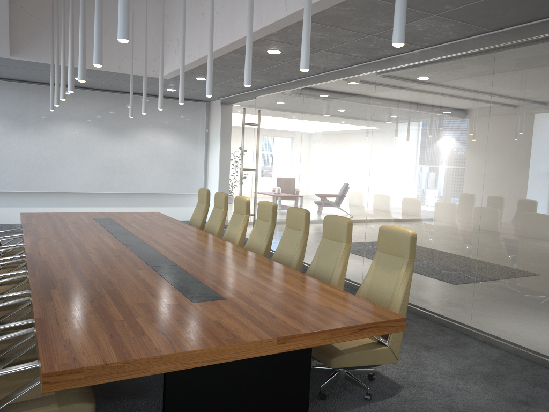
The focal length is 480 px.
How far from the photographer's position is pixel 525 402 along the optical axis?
4.06 metres

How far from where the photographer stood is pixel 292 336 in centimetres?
288

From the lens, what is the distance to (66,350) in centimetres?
249

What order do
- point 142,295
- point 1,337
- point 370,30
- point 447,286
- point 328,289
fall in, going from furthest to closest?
point 447,286, point 370,30, point 328,289, point 142,295, point 1,337

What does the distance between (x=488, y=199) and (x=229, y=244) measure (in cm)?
308

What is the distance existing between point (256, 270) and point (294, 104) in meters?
5.24

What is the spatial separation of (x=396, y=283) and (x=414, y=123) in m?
2.96

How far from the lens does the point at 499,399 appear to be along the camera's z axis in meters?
4.09

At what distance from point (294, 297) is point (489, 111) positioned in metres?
3.36

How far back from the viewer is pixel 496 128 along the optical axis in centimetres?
532

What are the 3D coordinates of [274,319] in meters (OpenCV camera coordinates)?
(0.00, 0.75, 3.14)

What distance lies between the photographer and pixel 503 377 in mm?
4533

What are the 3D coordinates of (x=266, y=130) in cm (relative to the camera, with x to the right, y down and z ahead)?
(-18, -160, 1012)

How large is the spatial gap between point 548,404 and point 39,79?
1087 cm

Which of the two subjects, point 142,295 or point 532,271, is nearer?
point 142,295

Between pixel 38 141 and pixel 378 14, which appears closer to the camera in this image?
pixel 378 14

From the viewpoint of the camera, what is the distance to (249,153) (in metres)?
10.8

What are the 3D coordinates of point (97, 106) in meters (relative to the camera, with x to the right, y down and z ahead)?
(-4.32, -2.42, 11.59)

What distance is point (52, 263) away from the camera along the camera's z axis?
4.41m

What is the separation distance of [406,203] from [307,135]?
279 centimetres

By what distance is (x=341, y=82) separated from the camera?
25.6 ft

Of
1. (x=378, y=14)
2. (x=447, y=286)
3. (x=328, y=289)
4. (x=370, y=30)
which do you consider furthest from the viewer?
(x=447, y=286)

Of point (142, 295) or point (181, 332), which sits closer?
point (181, 332)
